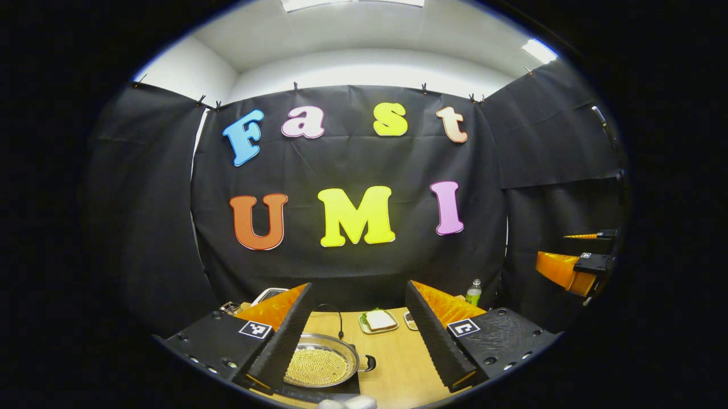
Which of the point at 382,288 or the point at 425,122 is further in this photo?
the point at 425,122

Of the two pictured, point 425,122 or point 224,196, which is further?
point 425,122

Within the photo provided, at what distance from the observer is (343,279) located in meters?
0.747

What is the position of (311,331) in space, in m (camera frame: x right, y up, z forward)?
(-0.195, -0.539, 0.519)

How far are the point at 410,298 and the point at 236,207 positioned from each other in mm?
883

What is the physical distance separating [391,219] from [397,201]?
0.097m

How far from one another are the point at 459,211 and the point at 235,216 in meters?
1.097

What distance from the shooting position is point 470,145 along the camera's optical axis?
0.825m

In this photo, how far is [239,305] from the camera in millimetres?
649

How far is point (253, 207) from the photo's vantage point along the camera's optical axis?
74.4cm

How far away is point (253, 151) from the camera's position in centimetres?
77.0

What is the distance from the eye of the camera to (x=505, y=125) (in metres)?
0.697

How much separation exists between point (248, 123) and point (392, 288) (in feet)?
4.106

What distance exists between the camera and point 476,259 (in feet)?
2.449

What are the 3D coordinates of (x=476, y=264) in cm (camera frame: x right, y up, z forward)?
(57.2, -33.0, 74.1)

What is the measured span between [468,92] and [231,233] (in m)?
1.792

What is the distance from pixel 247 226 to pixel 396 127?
3.067 ft

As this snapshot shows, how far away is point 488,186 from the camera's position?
30.90 inches

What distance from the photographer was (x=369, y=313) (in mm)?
612

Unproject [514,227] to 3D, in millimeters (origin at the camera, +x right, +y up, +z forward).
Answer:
(770, -117, 677)
